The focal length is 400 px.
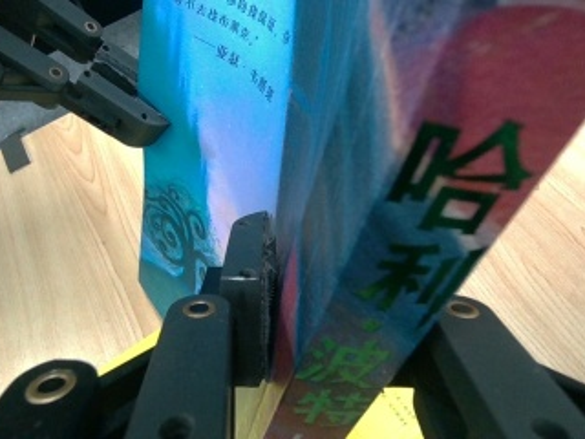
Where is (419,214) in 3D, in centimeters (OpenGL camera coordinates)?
(1.4, 0.1, -4.4)

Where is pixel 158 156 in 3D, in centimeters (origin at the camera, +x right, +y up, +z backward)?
(-6.5, 3.1, -19.0)

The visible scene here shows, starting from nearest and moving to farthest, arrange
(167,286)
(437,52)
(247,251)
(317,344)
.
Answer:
(437,52) → (317,344) → (247,251) → (167,286)

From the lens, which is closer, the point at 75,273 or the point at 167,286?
the point at 167,286

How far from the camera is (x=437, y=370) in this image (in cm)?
6.3

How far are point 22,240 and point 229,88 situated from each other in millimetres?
276

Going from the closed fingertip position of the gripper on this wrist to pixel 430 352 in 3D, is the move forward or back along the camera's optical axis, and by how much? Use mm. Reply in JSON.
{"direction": "back", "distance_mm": 46}

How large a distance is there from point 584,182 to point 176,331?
0.33 metres

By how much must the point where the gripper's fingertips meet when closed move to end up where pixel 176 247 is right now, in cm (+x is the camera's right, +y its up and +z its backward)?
(-6.5, -0.9, -9.5)

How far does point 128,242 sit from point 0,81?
18.6 centimetres

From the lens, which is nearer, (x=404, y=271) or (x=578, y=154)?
(x=404, y=271)

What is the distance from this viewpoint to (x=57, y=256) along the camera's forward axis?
0.31 meters

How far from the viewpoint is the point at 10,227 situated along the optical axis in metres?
0.33

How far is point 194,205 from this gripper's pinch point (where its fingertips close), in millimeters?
87

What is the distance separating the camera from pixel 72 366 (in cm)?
5.9

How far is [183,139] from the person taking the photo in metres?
0.17

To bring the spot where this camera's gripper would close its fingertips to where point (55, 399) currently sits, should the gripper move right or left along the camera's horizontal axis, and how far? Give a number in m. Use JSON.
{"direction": "left", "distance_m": 0.036}

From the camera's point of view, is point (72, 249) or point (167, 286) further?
point (72, 249)

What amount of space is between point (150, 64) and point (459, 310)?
158mm

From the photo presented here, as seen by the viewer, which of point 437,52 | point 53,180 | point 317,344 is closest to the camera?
point 437,52

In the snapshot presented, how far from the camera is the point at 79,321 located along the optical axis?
0.28 metres

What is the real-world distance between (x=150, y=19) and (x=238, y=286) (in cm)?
13.4

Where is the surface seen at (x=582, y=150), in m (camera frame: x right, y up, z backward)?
(0.216, 0.051, -0.306)

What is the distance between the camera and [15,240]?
0.32 metres

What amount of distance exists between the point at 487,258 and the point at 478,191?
0.26 m

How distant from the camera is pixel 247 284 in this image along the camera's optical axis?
0.08 metres

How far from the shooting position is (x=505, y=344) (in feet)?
0.21
